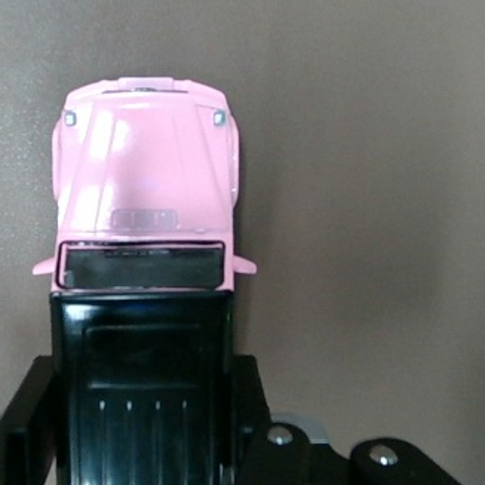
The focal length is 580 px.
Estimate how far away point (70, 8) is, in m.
0.175
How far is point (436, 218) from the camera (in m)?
0.185
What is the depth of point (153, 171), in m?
0.155
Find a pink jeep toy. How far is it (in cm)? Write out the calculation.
Position in the image: (143, 146)
Edge pixels: (143, 77), (145, 288)
Apparent span = √((145 - 143)² + (288 - 77)²) = 211 px
Actual span ≈ 5.7 cm
Distance from the camera = focal length · actual span / apparent span = 580 · 5.7 / 211 = 15.7 cm
